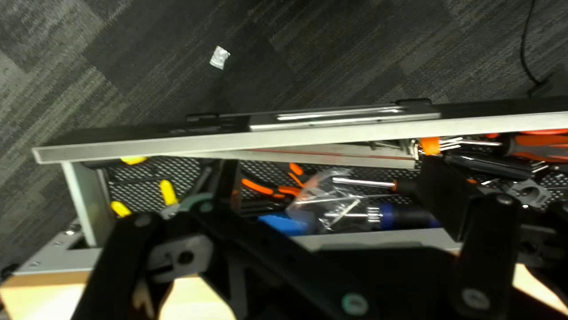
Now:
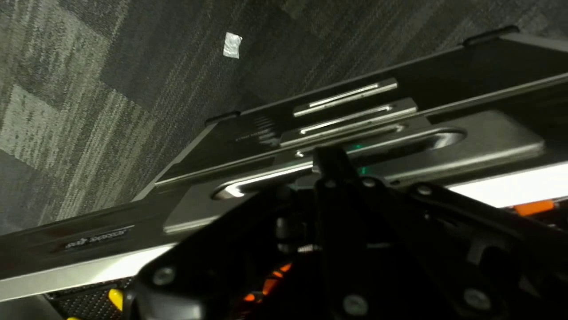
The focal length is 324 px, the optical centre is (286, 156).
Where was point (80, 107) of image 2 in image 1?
[52, 75]
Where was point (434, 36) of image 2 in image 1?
[376, 92]
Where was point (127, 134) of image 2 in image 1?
[94, 111]
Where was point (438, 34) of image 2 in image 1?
[379, 91]
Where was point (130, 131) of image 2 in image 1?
[98, 108]
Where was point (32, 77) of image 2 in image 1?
[7, 34]
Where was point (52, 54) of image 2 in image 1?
[37, 19]
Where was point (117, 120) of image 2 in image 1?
[88, 95]
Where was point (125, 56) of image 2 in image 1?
[116, 40]
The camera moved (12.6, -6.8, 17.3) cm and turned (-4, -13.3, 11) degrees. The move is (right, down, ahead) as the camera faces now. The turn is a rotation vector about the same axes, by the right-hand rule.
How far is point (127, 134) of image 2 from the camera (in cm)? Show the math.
In image 1: (94, 111)
Lens distortion: small
Corrected for the turn = (94, 111) rotated by (4, 13.3, -11) degrees = (177, 121)
Shift in x = 177 - 127 = 50 px
Pixels from centre = 177 - 286 = -109 px
Depth = (focal length * move right - pixels from centre * move ahead) / shift = (324 * 12.6 - (-109) * 17.3) / 50 = (4082.4 - (-1885.7)) / 50 = 5968.1 / 50 = 119.4 cm
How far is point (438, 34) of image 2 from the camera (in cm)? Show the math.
In image 1: (379, 91)
Lens distortion: small
Corrected for the turn = (379, 91) rotated by (4, 13.3, -11) degrees = (451, 33)
Shift in x = 451 - 438 = 13 px
Pixels from centre = 451 - 286 = 165 px
Depth = (focal length * move right - pixels from centre * move ahead) / shift = (324 * 12.6 - 165 * 17.3) / 13 = (4082.4 - 2854.5) / 13 = 1227.9 / 13 = 94.5 cm
